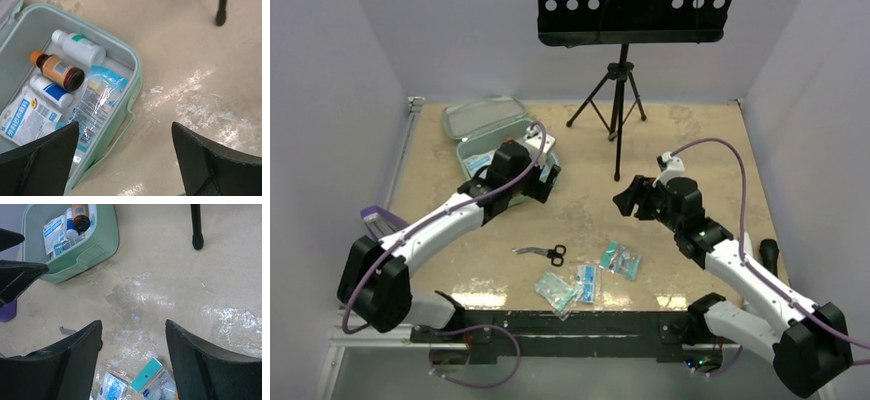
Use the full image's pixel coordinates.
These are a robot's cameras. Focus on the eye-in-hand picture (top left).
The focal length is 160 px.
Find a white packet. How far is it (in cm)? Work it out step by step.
Pixel: (26, 120)
Opposite edges: (11, 140), (43, 100)
Size in pixels = √((43 − 11)² + (140 − 100)²) = 51 px
Physical size ≈ 9.4 cm
Distance from the camera = focal length × physical size / size in pixels = 160 × 9.4 / 51 = 29.5 cm
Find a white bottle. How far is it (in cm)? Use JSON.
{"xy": [80, 47], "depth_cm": 27.2}
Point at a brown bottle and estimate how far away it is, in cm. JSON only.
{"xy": [59, 71], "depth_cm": 27.0}
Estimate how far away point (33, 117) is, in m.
0.291
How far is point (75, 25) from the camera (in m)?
0.261
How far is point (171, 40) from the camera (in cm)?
30.7
